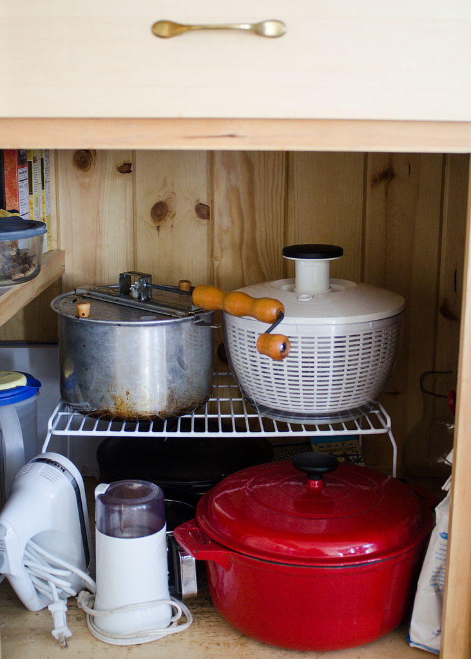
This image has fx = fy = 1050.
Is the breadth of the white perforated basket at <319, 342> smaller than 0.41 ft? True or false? false
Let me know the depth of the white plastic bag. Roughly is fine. About 4 ft from the camera.
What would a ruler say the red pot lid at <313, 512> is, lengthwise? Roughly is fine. around 1 ft
